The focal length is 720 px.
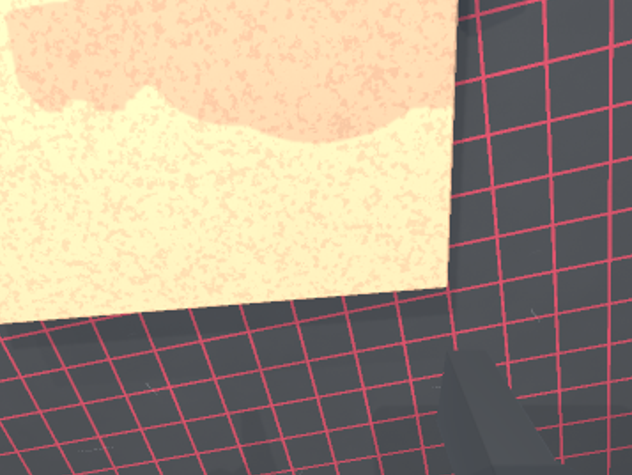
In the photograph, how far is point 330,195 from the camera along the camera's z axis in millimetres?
244

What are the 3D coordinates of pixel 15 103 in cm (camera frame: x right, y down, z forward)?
(-9.5, -4.2, 22.3)

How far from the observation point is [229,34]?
0.218 metres

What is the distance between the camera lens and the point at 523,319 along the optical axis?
0.365 metres

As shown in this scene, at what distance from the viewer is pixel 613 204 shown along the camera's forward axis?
338 millimetres

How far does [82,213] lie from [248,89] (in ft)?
0.235

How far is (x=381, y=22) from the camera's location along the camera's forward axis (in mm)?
219

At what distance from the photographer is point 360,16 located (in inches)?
8.59

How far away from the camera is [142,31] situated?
8.50 inches

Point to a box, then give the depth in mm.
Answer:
[131,78], 222 mm

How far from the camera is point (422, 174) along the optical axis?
243 mm

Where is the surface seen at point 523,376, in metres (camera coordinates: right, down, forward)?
(0.108, 0.073, 0.382)
